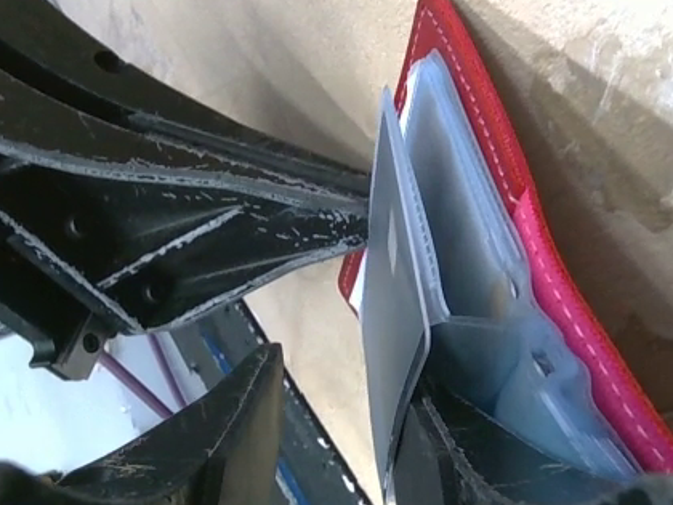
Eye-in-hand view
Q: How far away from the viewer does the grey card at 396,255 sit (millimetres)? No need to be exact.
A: 136 millimetres, roughly.
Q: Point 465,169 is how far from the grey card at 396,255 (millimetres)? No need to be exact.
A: Approximately 24 millimetres.
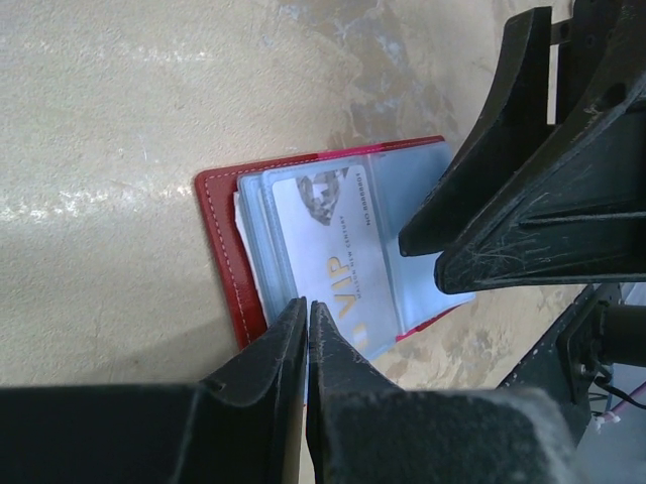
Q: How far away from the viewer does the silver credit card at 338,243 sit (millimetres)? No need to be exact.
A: 170 millimetres, roughly.
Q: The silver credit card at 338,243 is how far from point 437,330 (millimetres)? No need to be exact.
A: Approximately 108 millimetres.
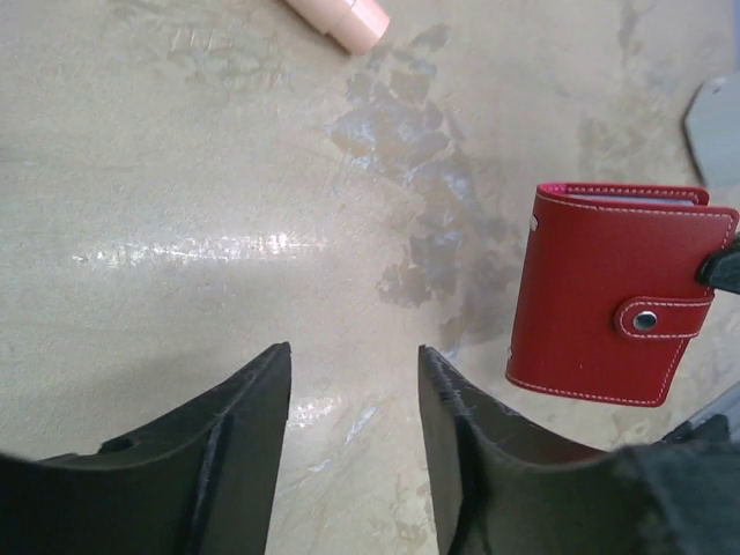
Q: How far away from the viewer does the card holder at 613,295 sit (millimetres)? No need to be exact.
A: 199 millimetres, roughly.
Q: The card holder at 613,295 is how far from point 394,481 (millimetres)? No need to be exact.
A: Approximately 146 millimetres.
